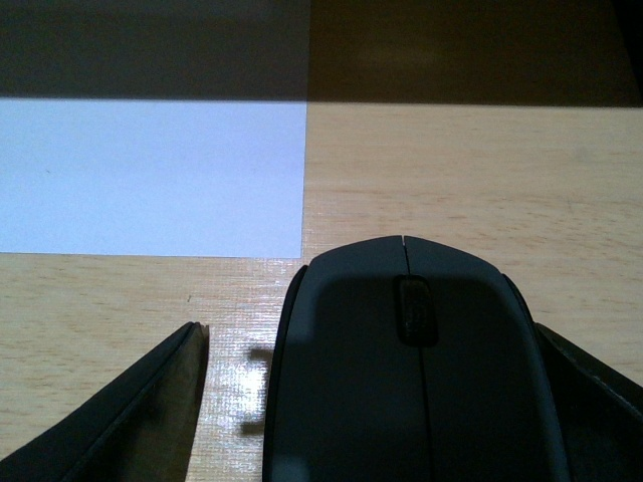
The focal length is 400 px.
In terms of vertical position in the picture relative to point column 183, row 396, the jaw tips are further up.
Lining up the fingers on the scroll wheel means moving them 13 mm right and 13 mm up.
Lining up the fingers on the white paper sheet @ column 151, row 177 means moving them 61 mm left and 26 mm up.
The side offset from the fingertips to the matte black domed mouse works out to 10 mm right.
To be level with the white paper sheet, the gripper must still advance 42 mm.
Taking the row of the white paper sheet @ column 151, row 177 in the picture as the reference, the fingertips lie below it.
